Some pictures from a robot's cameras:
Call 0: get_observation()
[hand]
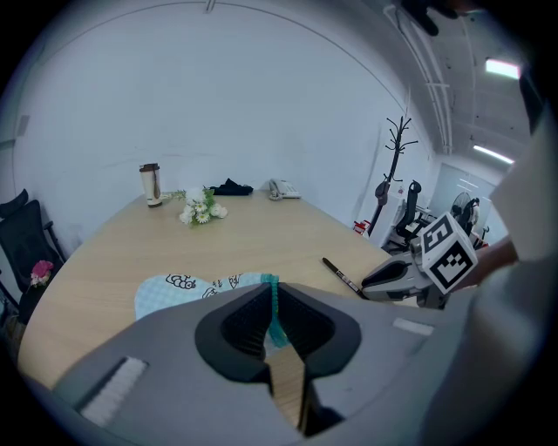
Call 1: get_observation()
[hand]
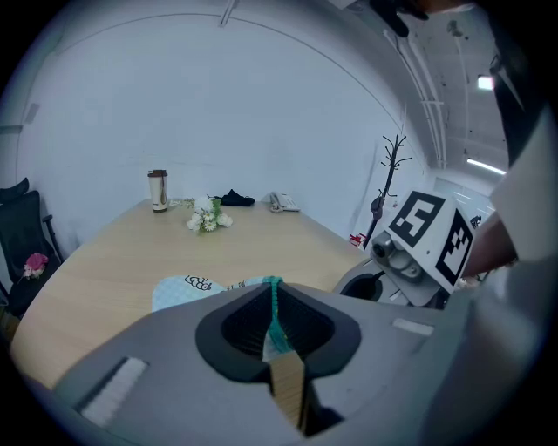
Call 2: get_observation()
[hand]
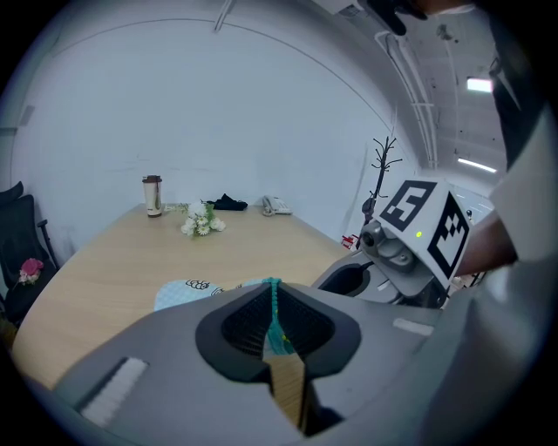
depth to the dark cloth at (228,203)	80.7 cm
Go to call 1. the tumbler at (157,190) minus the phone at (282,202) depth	-39.5 cm
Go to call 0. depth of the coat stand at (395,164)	109.2 cm
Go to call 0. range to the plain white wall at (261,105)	67.2 cm
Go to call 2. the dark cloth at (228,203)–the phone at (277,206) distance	31.8 cm
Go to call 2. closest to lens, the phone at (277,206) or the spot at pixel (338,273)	the spot at pixel (338,273)
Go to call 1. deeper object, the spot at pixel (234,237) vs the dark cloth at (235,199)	the dark cloth at (235,199)
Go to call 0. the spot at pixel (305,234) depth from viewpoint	43.4 cm
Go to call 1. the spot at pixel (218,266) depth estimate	28.8 cm
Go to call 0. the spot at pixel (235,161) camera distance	77.5 cm
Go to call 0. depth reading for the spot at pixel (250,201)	66.9 cm
